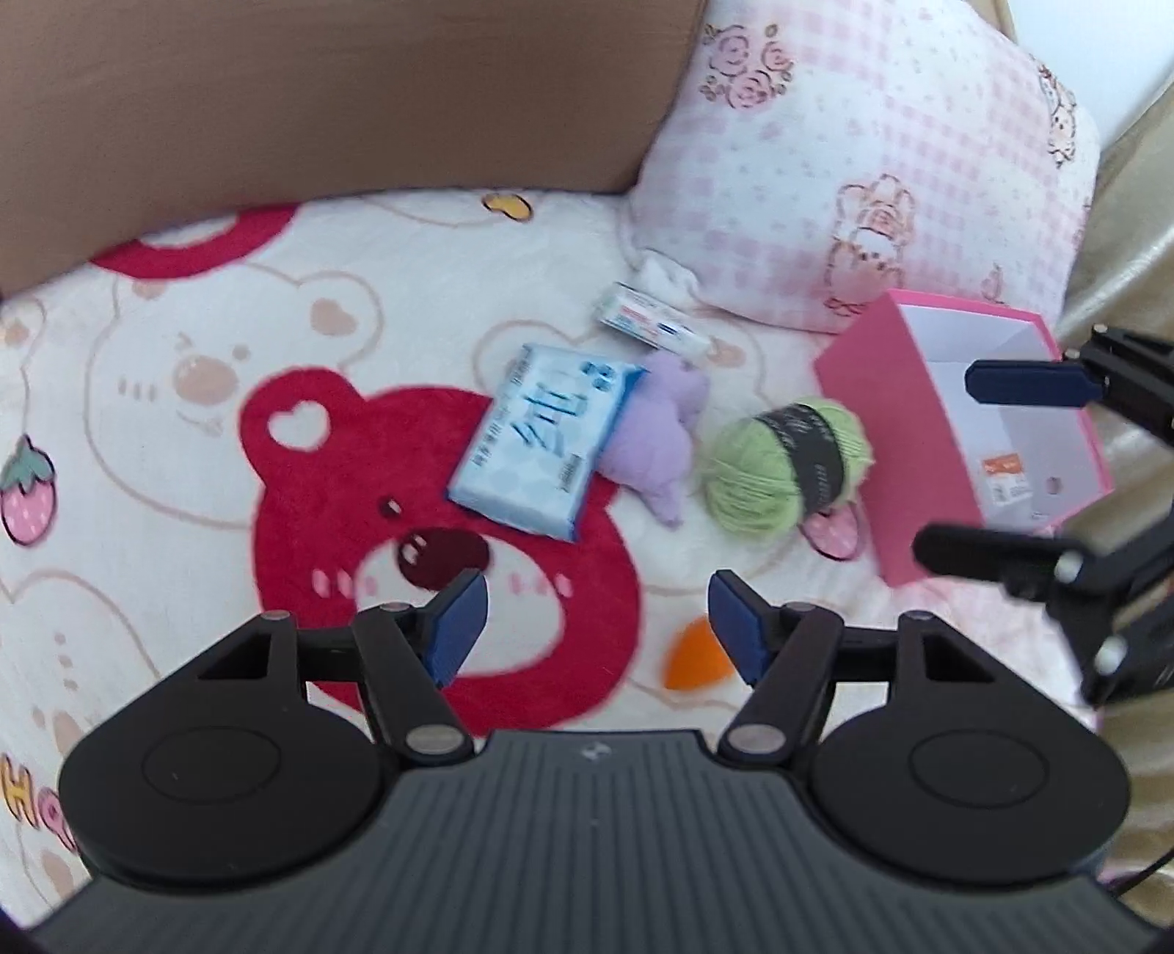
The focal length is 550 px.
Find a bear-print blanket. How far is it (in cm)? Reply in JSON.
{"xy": [221, 456], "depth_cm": 27.7}
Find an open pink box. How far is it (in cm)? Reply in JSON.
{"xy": [881, 412], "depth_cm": 36.5}
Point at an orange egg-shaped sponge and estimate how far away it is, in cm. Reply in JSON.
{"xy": [694, 654], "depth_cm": 29.9}
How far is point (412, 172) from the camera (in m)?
0.363
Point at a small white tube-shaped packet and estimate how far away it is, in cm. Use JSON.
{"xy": [650, 323], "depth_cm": 36.9}
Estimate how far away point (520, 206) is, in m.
0.408
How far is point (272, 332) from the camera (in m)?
0.315
